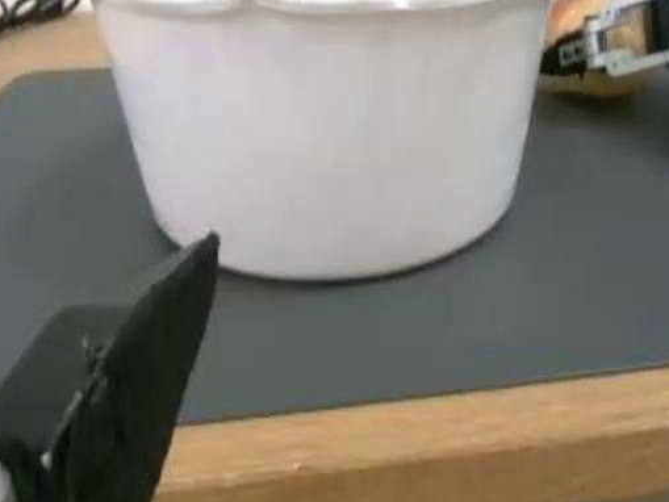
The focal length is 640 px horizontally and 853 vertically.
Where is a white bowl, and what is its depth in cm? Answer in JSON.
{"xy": [326, 80], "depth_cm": 22.7}
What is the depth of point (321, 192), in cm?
24.9
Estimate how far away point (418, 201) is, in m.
0.262
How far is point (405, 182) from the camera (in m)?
0.254
